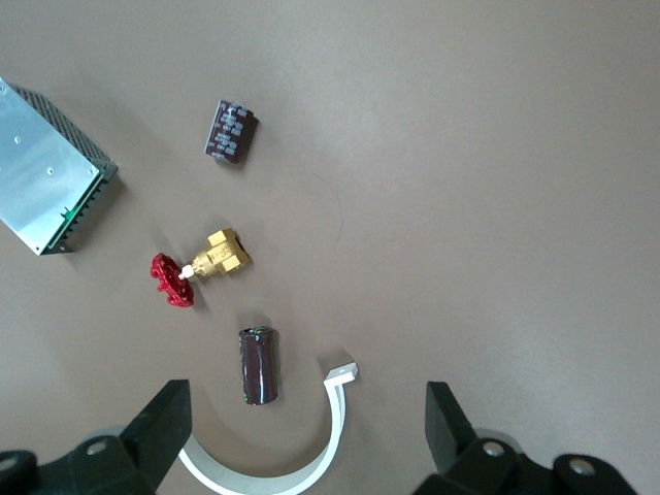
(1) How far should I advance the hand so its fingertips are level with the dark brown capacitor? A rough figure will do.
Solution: Around 17 centimetres to go.
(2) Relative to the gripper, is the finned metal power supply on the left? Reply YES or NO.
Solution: YES.
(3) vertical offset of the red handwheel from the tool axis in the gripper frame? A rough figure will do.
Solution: That's 2 centimetres up, gripper frame.
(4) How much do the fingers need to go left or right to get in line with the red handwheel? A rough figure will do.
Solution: About 12 centimetres left, I think.
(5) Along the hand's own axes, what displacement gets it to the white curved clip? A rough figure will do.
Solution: 1 centimetre right, 9 centimetres down and 16 centimetres forward to reach the white curved clip.
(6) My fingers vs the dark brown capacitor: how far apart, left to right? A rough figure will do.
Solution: That's 5 centimetres left.
